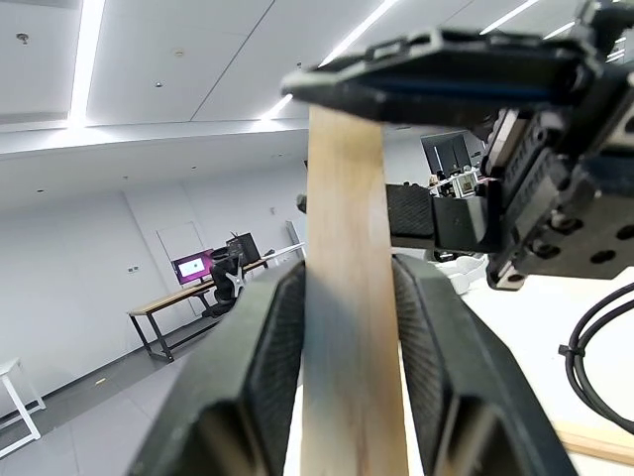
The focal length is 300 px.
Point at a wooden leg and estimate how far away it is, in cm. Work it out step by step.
Location: (342, 178)
Edges: (307, 291), (393, 291)
Apparent size = 393 − 307 = 86 px
True size ≈ 2.6 cm
Depth = focal length × true size / apparent size = 300 × 2.6 / 86 = 9.1 cm
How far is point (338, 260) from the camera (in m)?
0.092
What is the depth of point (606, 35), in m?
0.110
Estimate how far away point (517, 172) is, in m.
0.136
